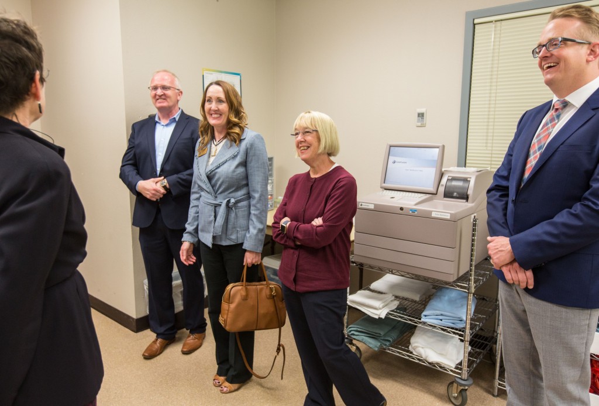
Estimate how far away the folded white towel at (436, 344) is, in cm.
222.7
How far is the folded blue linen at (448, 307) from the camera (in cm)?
221.5
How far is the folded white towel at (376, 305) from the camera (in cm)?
233.6
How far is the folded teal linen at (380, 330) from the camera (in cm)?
240.2
